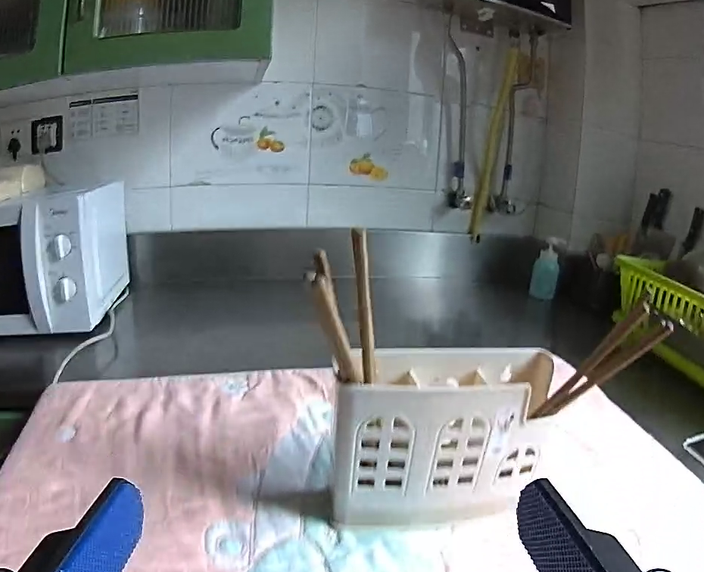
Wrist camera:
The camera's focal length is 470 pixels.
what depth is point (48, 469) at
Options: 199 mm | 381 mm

381 mm

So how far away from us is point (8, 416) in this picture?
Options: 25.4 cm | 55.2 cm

55.2 cm

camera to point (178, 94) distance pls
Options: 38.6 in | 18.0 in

38.6 in

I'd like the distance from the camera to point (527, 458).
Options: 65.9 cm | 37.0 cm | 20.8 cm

37.0 cm

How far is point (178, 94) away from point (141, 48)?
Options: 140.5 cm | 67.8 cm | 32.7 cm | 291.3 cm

32.7 cm

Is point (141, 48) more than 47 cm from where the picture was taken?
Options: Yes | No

Yes

